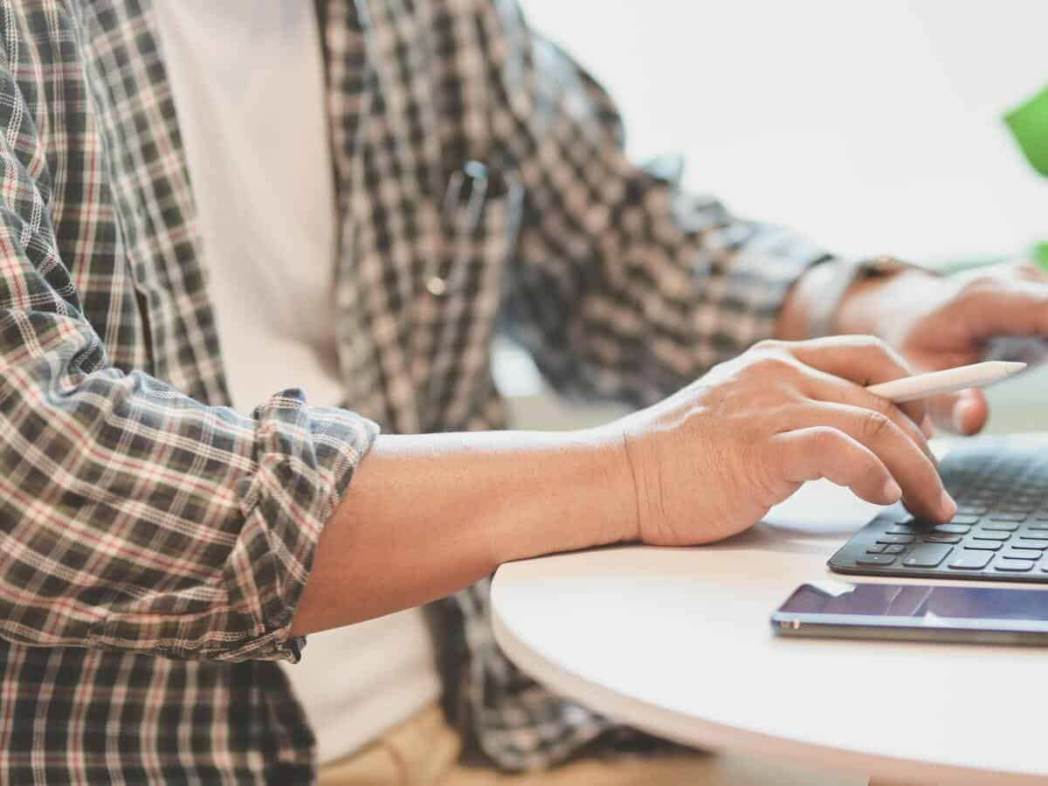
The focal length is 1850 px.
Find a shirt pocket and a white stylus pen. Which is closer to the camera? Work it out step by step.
Shirt pocket: pixel (463, 290), depth ≈ 113.3 cm
White stylus pen: pixel (947, 379), depth ≈ 78.8 cm
Compare the depths: 78.8 < 113.3
Closer: white stylus pen
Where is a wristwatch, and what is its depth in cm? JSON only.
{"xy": [844, 285], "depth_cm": 105.0}
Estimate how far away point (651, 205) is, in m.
1.182
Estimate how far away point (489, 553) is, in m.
0.774
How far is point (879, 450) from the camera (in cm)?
77.5
